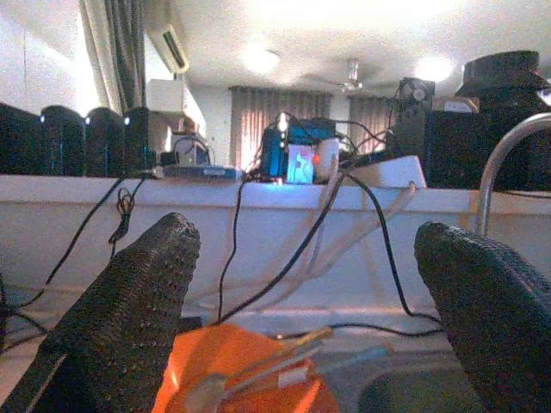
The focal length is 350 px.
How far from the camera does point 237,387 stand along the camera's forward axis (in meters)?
0.334

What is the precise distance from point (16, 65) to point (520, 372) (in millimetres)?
1030

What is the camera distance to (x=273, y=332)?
52.8cm

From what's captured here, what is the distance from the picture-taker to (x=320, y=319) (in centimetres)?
54.5

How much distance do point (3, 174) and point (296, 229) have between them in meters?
0.436

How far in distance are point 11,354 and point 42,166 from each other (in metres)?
0.265

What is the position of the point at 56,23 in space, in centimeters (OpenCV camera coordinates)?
(-60.9, -50.6, 94.9)

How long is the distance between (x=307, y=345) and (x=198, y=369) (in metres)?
0.125

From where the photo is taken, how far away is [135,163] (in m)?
0.532

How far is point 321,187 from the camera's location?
19.93 inches

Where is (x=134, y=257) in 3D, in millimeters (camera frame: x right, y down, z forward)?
(-31, 11, 76)

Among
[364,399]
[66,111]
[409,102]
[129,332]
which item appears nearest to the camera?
[129,332]

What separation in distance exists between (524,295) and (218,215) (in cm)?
46.2

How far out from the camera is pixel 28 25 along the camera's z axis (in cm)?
83.6

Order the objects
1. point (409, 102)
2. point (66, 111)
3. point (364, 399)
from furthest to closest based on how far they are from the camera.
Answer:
1. point (409, 102)
2. point (66, 111)
3. point (364, 399)

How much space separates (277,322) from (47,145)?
43.9cm

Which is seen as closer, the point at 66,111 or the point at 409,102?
the point at 66,111

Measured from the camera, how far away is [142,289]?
0.069m

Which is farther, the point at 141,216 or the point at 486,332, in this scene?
the point at 141,216

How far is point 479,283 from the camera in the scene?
72 mm

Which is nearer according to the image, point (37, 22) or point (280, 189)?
point (280, 189)

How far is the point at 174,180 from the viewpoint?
46.6 centimetres

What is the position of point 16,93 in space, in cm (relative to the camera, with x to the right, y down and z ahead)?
(-59.6, -26.2, 78.9)
